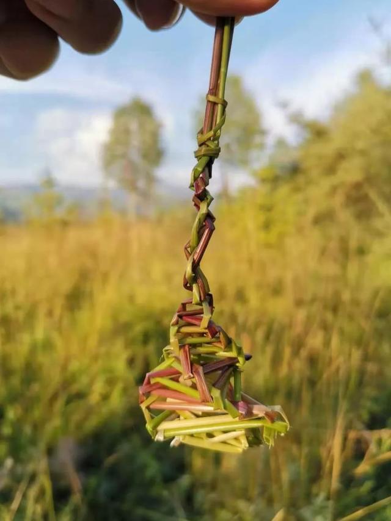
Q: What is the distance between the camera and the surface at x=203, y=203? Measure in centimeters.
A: 23.7
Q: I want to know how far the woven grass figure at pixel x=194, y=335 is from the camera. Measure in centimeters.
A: 23.9
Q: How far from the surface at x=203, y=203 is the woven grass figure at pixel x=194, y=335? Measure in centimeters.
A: 3.6
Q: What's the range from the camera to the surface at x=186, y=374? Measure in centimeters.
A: 23.3
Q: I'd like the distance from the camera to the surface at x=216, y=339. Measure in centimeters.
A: 23.8
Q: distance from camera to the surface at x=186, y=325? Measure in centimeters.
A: 23.9
